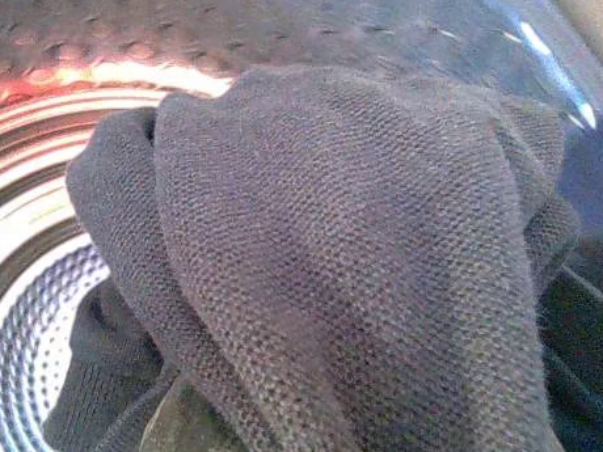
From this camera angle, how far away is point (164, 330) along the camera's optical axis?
0.059m

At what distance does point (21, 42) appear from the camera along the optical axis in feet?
1.439

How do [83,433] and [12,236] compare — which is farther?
[12,236]

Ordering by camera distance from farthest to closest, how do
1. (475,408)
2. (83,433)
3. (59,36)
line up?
(59,36), (83,433), (475,408)

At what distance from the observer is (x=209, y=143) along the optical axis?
0.066 meters

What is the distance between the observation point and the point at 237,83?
8.1cm

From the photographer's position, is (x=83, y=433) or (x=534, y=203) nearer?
(x=534, y=203)

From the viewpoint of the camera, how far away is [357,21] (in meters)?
0.332

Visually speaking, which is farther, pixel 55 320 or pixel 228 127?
pixel 55 320

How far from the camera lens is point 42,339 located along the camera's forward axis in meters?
0.503

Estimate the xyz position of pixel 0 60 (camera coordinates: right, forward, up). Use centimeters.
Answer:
(-25.8, 44.8, 14.2)

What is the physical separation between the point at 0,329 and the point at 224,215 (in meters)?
0.524

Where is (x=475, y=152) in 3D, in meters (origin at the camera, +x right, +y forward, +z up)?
(0.020, 0.063, 0.008)

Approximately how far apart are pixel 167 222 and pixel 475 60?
0.903 feet

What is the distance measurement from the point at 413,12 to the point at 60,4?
27.2cm

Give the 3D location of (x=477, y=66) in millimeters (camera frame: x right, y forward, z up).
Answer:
(95, 298, 87)

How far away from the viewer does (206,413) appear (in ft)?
0.193

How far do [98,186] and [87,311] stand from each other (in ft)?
0.163

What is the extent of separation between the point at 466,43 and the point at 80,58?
1.105 ft

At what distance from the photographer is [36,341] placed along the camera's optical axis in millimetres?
501

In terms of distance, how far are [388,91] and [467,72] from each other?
0.255 meters

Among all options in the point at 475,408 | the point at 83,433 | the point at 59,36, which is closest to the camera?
the point at 475,408

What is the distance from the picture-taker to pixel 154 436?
0.058 metres
